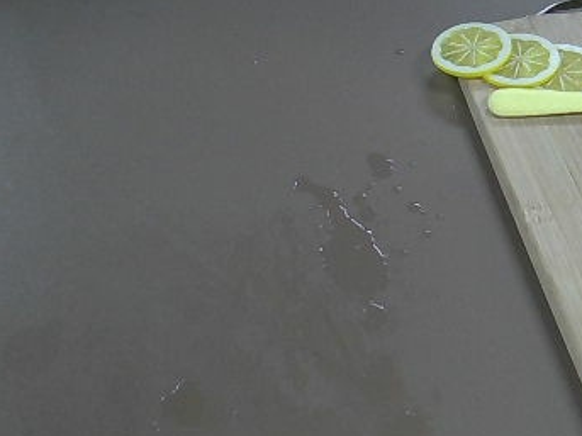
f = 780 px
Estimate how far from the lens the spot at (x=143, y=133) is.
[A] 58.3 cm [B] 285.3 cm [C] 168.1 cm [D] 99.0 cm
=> A
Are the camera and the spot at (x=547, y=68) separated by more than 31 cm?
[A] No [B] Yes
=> B
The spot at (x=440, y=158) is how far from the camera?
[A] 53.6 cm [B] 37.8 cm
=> A
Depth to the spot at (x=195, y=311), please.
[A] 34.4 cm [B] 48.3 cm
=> B
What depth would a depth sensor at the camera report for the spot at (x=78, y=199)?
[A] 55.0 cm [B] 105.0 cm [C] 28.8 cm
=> A
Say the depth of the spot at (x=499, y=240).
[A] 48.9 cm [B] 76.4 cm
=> A
